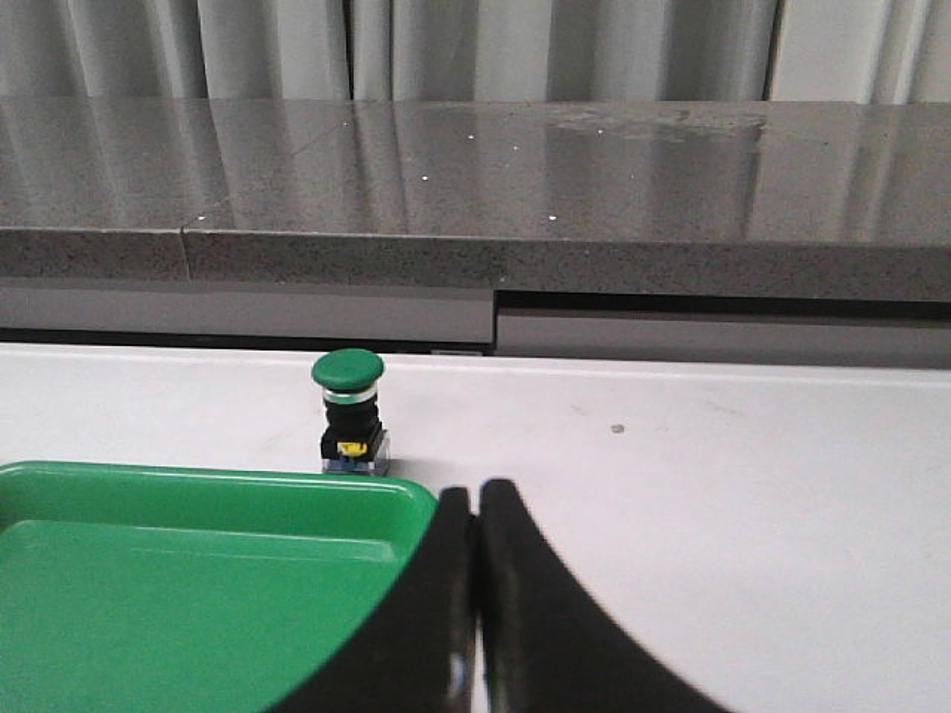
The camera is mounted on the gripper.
**Question:** Compute the distance along the gripper's forward axis from the finger tips to the green button.
**Answer:** Approximately 25.6 cm.

**Question:** What's the lateral misalignment of the green button relative to the jaws?
**Answer:** That's 7.1 cm left.

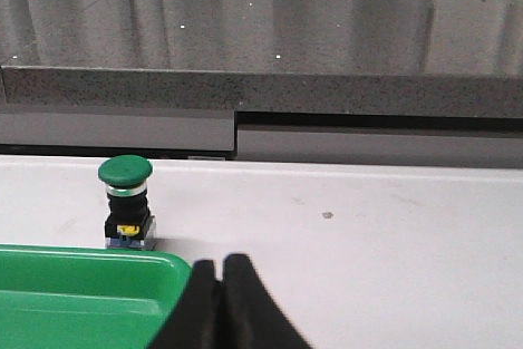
**Question:** Compute the distance along the gripper's forward axis from the finger tips to the green button.
**Answer:** Approximately 25.5 cm.

**Question:** What's the lateral misalignment of the green button relative to the jaws?
**Answer:** That's 7.1 cm left.

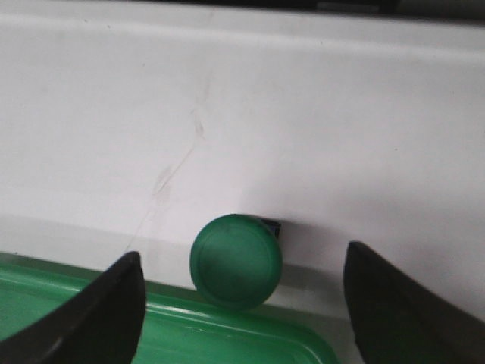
**Question:** Compute the distance along the gripper's forward axis from the finger tips to the green button.
**Answer:** Approximately 3.6 cm.

**Question:** What's the lateral misalignment of the green button relative to the jaws?
**Answer:** That's 0.5 cm left.

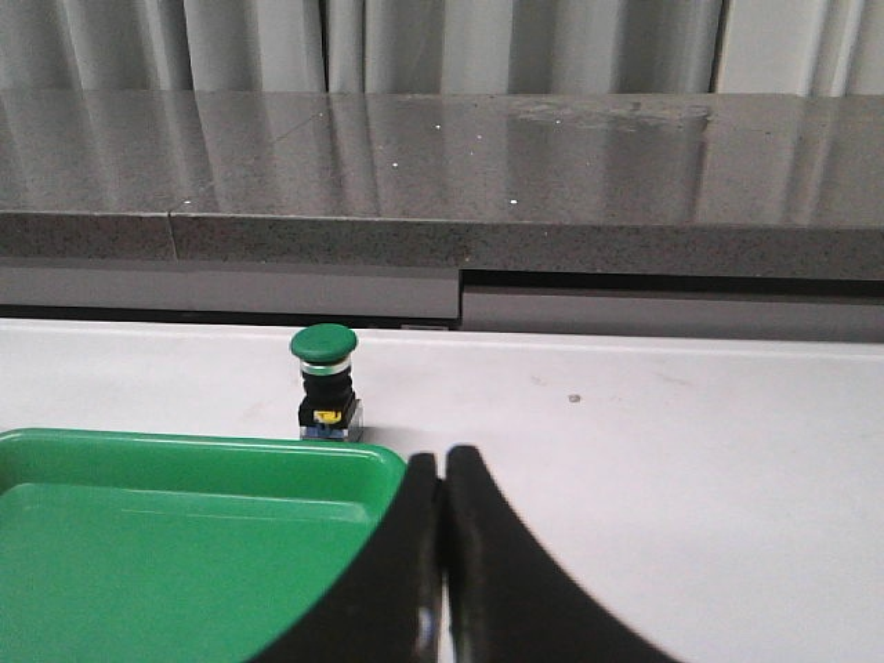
**Question:** Compute the distance along the gripper's forward axis from the finger tips to the green button.
**Answer:** Approximately 25.5 cm.

**Question:** What's the lateral misalignment of the green button relative to the jaws?
**Answer:** That's 7.1 cm left.

